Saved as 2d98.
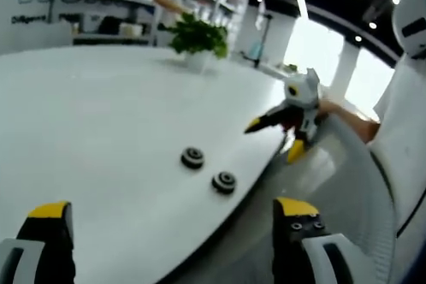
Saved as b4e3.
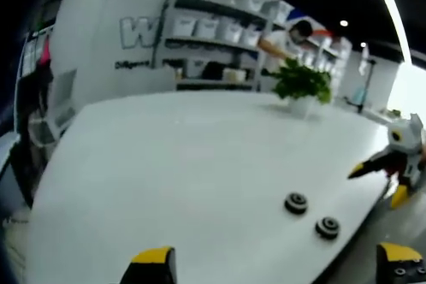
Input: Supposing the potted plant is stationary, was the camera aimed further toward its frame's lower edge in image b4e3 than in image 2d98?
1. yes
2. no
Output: 2.
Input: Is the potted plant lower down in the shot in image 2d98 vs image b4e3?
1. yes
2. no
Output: 2.
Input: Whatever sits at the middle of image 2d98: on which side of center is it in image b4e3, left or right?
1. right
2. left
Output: 1.
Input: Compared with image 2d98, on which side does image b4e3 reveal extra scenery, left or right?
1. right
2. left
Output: 2.
